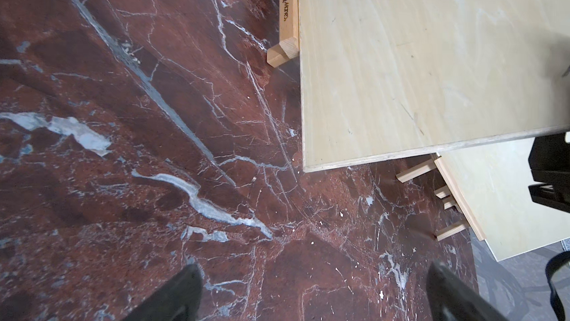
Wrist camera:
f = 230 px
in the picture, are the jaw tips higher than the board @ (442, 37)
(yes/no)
No.

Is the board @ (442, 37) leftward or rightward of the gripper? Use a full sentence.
The side of the gripper that the board @ (442, 37) is on is the right.

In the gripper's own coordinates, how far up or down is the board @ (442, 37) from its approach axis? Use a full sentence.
The gripper's vertical error to the board @ (442, 37), expressed in its own frame, is 8.0 centimeters up.

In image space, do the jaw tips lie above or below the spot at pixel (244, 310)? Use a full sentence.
The jaw tips appear above the spot at pixel (244, 310) in the image.

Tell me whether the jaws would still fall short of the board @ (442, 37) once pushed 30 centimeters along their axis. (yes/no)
no

